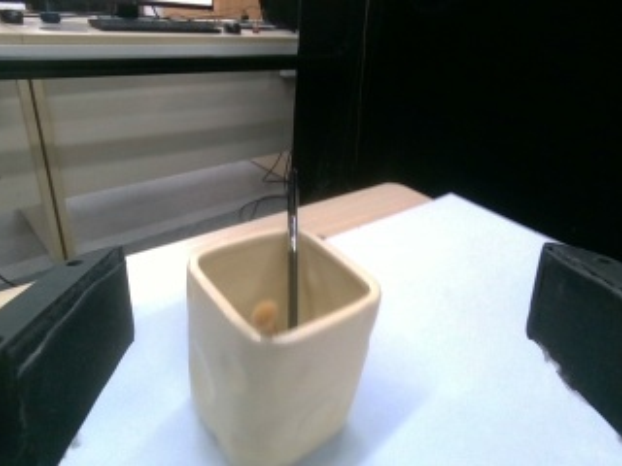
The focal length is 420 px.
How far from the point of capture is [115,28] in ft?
4.138

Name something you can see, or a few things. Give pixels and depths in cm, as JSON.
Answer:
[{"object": "black stick", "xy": [292, 241], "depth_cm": 25.2}, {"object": "cup", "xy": [280, 379], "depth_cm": 18.5}]

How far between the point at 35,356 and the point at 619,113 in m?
1.154

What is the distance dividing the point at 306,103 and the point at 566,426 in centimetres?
120.0

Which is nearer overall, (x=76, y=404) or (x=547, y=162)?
(x=76, y=404)

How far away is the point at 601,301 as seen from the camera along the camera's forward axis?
7.8 centimetres

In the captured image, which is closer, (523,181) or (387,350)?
(387,350)

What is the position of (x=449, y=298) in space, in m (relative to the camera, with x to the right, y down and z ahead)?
(0.131, 0.062, 0.407)

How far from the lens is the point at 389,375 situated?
31.3 centimetres

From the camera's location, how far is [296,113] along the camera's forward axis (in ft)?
4.430

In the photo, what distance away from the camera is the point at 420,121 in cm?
131.7

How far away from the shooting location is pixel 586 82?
967 mm

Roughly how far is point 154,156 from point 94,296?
4.972ft

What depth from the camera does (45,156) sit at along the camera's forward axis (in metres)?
1.204

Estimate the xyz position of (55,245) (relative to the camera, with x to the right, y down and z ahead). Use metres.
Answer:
(-0.855, 0.042, 1.352)

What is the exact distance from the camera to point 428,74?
49.42 inches

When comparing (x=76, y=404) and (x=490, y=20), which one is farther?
(x=490, y=20)

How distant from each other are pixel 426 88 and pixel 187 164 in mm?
888
